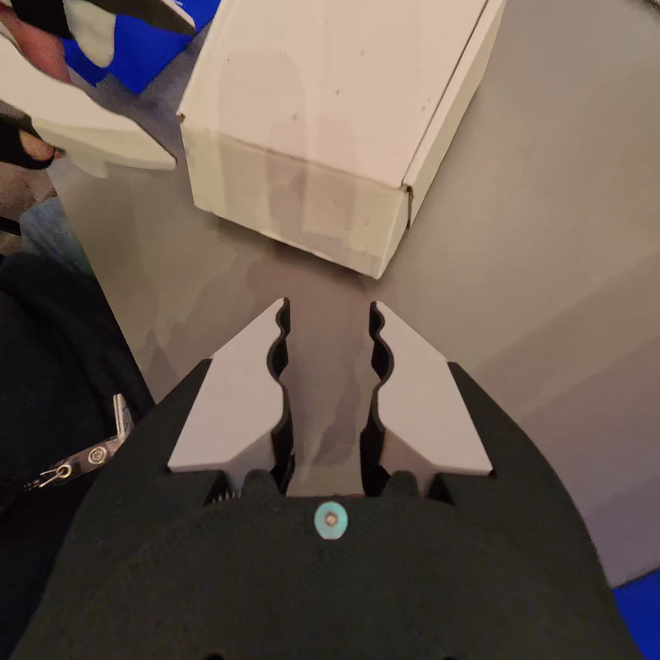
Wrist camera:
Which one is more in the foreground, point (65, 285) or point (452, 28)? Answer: Point (452, 28) is closer.
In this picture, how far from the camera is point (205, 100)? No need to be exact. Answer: Close to 16 cm.
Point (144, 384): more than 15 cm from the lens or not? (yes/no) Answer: yes
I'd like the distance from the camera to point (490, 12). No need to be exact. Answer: Maybe 13 cm.
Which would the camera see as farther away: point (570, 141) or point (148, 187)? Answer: Point (148, 187), by depth.
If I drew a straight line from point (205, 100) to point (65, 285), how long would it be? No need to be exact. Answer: approx 22 cm
